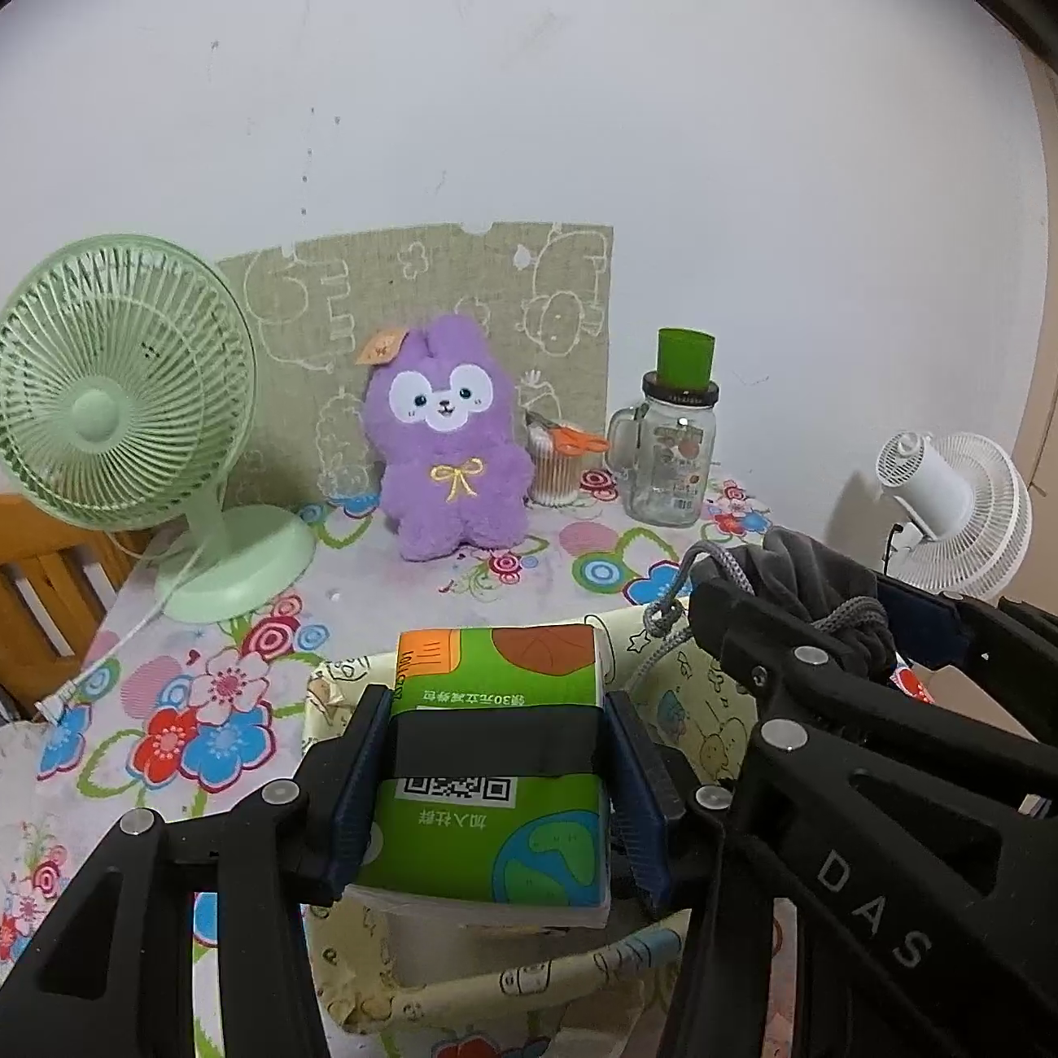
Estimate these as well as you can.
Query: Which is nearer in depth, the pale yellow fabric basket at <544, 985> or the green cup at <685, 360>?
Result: Pretty sure it's the pale yellow fabric basket.
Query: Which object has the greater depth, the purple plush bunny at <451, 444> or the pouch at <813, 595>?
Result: The purple plush bunny is deeper.
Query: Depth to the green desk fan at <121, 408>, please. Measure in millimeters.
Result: It's 232 millimeters away.
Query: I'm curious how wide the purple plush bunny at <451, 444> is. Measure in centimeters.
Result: It's about 12.5 centimeters across.
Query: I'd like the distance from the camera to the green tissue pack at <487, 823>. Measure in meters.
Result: 0.084 meters.
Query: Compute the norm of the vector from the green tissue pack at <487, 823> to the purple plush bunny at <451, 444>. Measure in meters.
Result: 0.359 meters
